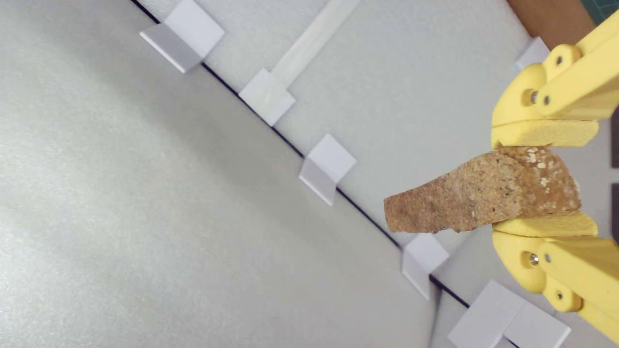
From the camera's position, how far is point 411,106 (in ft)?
2.103

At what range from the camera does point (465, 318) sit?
61.6 cm

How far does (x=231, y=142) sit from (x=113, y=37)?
0.193 metres

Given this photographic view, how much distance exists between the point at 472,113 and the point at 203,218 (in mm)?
514

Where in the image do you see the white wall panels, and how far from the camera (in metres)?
[145,217], 0.409 metres

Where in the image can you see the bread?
(483, 196)

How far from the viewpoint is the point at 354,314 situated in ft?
1.740

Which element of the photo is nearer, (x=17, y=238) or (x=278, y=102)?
(x=17, y=238)

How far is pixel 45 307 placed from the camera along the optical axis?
0.337m

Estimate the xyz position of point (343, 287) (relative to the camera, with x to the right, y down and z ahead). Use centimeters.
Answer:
(6.5, 15.8, 53.8)

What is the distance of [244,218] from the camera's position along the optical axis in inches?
18.79

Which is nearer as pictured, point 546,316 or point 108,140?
point 108,140

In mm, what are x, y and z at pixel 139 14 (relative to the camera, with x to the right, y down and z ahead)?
(-219, -227, 505)

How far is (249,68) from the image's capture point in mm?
567

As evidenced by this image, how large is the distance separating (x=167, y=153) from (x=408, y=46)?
0.434 metres

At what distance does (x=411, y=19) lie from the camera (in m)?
0.617

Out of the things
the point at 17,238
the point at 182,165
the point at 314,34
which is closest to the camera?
the point at 17,238

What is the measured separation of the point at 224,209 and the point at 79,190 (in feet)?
0.522

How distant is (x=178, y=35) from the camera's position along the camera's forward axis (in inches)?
21.01
